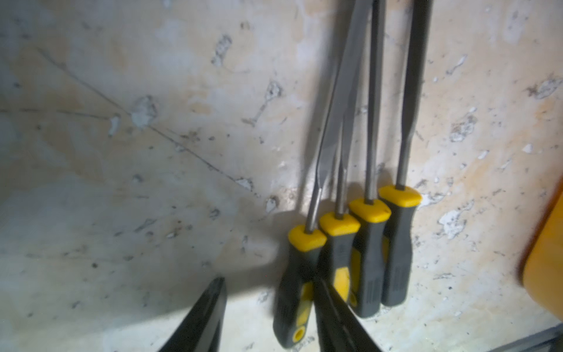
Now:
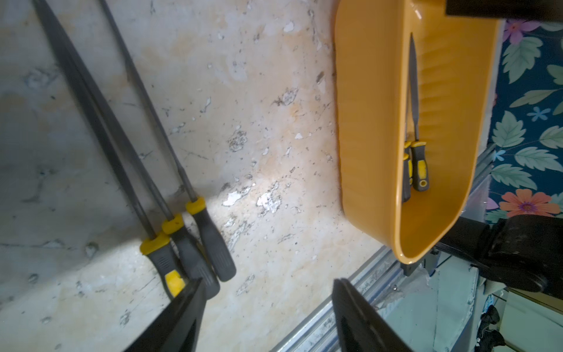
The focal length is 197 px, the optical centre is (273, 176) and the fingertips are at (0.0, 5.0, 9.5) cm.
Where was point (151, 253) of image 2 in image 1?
[334, 237]
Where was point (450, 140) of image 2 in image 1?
out of view
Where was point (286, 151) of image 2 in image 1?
[503, 164]
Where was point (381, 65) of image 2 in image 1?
out of view
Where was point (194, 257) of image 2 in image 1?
[377, 262]
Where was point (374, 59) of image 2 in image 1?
out of view
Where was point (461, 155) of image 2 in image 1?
out of view
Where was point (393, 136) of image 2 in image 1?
out of view
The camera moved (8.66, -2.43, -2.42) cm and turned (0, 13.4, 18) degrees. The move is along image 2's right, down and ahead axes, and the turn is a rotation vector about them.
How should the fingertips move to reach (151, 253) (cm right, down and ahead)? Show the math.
In image 1: (334, 237)
Lens distortion: small
With the camera's turn undone = (334, 237) rotated by (0, -13.4, -18) degrees = (302, 220)
Disparity in x = 302 - 151 = 151 px
Pixels from centre = 302 - 273 = 29 px
Depth = (focal length * move right - pixels from centre * move ahead) / disparity = (197 * 8.66 - 29 * (-2.42)) / 151 = (1706.02 - (-70.18)) / 151 = 1776.2 / 151 = 11.8 cm
Right of the camera: about -7.3 cm
Down from the camera: about 4.3 cm
From the fingertips = (right, down, depth) - fingertips = (-7.3, 4.3, 11.8) - (0.0, 5.0, 9.5) = (-7.3, -0.7, 2.3) cm
Would closing now pinch that exact spot? no
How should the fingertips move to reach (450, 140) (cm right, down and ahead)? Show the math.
In image 1: out of view, so can't triangulate
Estimated depth: about 23.1 cm
Right of the camera: about 20.9 cm
Down from the camera: about -4.0 cm
From the fingertips = (right, down, depth) - fingertips = (20.9, -4.0, 23.1) - (0.0, 5.0, 9.5) = (20.9, -9.0, 13.6) cm
Would closing now pinch that exact spot? no
